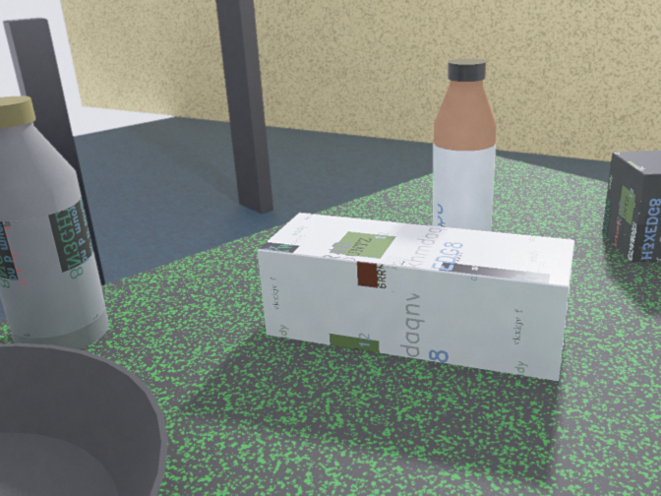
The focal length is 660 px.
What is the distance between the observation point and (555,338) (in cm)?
38.5

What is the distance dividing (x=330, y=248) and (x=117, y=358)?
0.160 metres

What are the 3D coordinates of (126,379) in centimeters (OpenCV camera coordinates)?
(-10.6, 6.8, 35.3)

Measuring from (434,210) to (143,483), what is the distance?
1.106 feet

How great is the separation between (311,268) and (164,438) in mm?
157

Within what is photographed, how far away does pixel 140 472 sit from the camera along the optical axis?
315mm

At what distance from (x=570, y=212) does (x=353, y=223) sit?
28.2 centimetres

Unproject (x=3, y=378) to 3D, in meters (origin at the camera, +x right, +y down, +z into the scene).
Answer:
(-0.183, 0.073, 0.385)

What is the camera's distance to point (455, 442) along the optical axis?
354 mm

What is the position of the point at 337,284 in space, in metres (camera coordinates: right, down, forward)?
(0.005, 0.024, 0.427)

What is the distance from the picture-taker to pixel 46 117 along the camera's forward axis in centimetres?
201.7

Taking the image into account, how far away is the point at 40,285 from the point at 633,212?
0.445 metres

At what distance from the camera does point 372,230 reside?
45.7 cm

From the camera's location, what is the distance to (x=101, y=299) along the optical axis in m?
0.478

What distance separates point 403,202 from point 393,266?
0.294 metres

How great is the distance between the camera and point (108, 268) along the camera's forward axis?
273.2cm

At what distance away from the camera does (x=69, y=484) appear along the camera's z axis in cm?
34.1

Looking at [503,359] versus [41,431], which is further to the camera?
[503,359]

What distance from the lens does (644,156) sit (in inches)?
21.47
